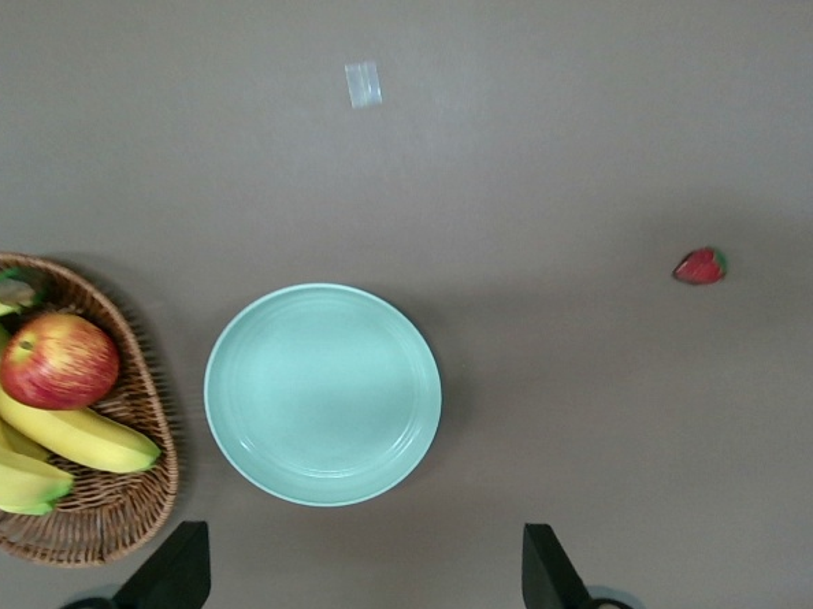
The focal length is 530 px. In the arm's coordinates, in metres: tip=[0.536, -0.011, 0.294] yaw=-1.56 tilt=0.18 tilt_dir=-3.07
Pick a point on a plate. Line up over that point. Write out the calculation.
Plate: pixel (325, 393)
Where the gripper would land: (383, 318)
Offset right in the image ≈ -0.054 m
Offset up in the image ≈ -0.068 m
Image right, in the arm's axes = (cos(yaw), sin(yaw)) = (cos(-1.56), sin(-1.56)) = (0.011, -1.000)
Image up, in the arm's axes = (-sin(yaw), cos(yaw)) = (1.000, 0.011)
Move = offset right · image right + offset up · image up = -0.054 · (0.011, -1.000) + (-0.068) · (1.000, 0.011) = (-0.069, 0.053) m
Goal = tip + move = (0.536, -0.011) + (-0.069, 0.053) = (0.467, 0.042) m
Distance to move = √((-0.069)² + 0.053²) = 0.087 m
Already lined up (within 0.02 m)? 0.087 ≥ 0.02, so no
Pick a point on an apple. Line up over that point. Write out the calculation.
Apple: pixel (60, 361)
Where the gripper would land: (383, 318)
Offset right in the image ≈ -0.233 m
Offset up in the image ≈ -0.010 m
Image right, in the arm's axes = (cos(yaw), sin(yaw)) = (cos(-1.56), sin(-1.56)) = (0.011, -1.000)
Image up, in the arm's axes = (-sin(yaw), cos(yaw)) = (1.000, 0.011)
Move = offset right · image right + offset up · image up = -0.233 · (0.011, -1.000) + (-0.010) · (1.000, 0.011) = (-0.013, 0.233) m
Goal = tip + move = (0.536, -0.011) + (-0.013, 0.233) = (0.523, 0.222) m
Distance to move = √((-0.013)² + 0.233²) = 0.233 m
Already lined up (within 0.02 m)? 0.233 ≥ 0.02, so no
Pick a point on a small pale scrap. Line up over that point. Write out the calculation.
Small pale scrap: pixel (362, 75)
Where the gripper would land: (383, 318)
Offset right in the image ≈ -0.011 m
Offset up in the image ≈ 0.189 m
Image right, in the arm's axes = (cos(yaw), sin(yaw)) = (cos(-1.56), sin(-1.56)) = (0.011, -1.000)
Image up, in the arm's axes = (-sin(yaw), cos(yaw)) = (1.000, 0.011)
Move = offset right · image right + offset up · image up = -0.011 · (0.011, -1.000) + 0.189 · (1.000, 0.011) = (0.189, 0.013) m
Goal = tip + move = (0.536, -0.011) + (0.189, 0.013) = (0.725, 0.002) m
Distance to move = √(0.189² + 0.013²) = 0.189 m
Already lined up (within 0.02 m)? 0.189 ≥ 0.02, so no
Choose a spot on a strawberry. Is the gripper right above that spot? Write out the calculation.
Strawberry: pixel (702, 267)
Where the gripper would land: (383, 318)
Offset right in the image ≈ 0.265 m
Offset up in the image ≈ 0.035 m
Image right, in the arm's axes = (cos(yaw), sin(yaw)) = (cos(-1.56), sin(-1.56)) = (0.011, -1.000)
Image up, in the arm's axes = (-sin(yaw), cos(yaw)) = (1.000, 0.011)
Move = offset right · image right + offset up · image up = 0.265 · (0.011, -1.000) + 0.035 · (1.000, 0.011) = (0.038, -0.265) m
Goal = tip + move = (0.536, -0.011) + (0.038, -0.265) = (0.574, -0.276) m
Distance to move = √(0.038² + (-0.265)²) = 0.268 m
Lined up (within 0.02 m)? 0.268 ≥ 0.02, so no
